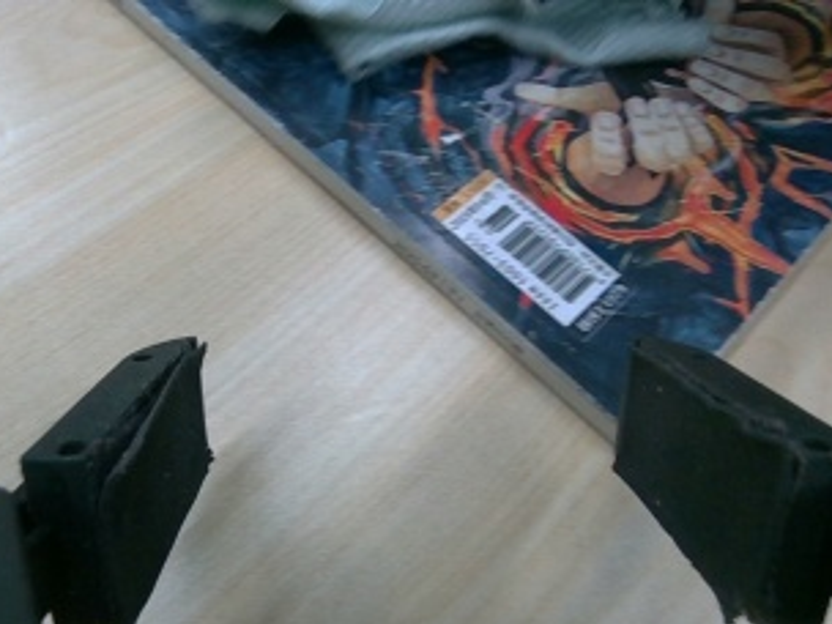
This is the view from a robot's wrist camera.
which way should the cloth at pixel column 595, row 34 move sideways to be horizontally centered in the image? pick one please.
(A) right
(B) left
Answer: (B) left
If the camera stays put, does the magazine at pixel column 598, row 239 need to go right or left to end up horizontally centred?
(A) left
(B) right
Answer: (A) left
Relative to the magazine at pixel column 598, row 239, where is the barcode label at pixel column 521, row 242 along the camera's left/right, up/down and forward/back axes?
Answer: Left 1.8 cm, down 0.1 cm, back 0.1 cm.
